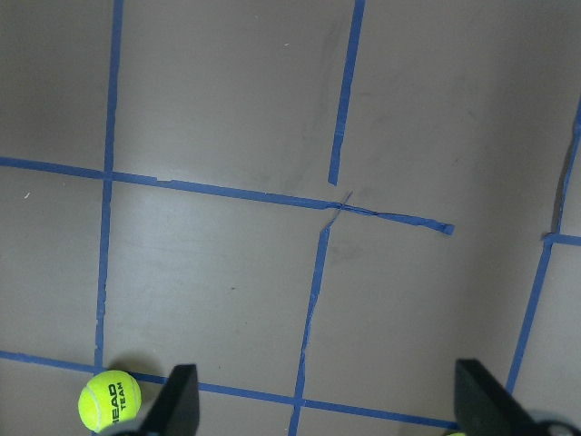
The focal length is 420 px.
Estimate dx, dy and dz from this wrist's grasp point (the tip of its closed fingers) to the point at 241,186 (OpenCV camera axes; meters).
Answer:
(-0.067, -0.094, 0.299)

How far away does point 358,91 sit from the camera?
43.4 cm

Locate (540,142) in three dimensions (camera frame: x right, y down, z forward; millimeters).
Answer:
(256, -80, 433)

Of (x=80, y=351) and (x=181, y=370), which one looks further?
(x=80, y=351)

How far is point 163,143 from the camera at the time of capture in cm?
45.4

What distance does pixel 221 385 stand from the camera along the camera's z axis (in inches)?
19.91

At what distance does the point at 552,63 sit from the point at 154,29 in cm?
40.3

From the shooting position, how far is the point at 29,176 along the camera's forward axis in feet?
1.540

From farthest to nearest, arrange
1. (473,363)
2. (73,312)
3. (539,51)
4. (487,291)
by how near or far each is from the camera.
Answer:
1. (73,312)
2. (487,291)
3. (539,51)
4. (473,363)

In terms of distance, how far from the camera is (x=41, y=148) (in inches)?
18.21

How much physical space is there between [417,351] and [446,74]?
0.305 m

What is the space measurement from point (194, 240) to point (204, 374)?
6.51 inches

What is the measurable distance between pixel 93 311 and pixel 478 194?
456 mm

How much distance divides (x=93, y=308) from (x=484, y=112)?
19.08 inches

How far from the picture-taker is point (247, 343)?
1.620ft

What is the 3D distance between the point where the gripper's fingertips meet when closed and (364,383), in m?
0.368

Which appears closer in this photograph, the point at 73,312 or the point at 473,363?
the point at 473,363

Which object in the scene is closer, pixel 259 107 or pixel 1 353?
pixel 259 107

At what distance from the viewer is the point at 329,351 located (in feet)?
1.606

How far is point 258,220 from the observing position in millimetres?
465

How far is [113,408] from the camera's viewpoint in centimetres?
45.2

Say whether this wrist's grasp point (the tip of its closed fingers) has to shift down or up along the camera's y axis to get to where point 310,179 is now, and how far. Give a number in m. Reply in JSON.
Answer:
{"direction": "up", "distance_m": 0.101}

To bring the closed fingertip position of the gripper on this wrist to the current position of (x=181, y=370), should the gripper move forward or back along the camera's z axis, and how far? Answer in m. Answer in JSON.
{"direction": "back", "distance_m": 0.021}

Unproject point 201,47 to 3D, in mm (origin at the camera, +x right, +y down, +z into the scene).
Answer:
(-92, -177, 434)

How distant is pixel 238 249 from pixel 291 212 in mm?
74

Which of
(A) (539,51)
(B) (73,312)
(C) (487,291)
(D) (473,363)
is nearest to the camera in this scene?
(D) (473,363)

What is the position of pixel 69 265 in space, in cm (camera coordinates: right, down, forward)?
(-25.7, 5.3, 48.7)
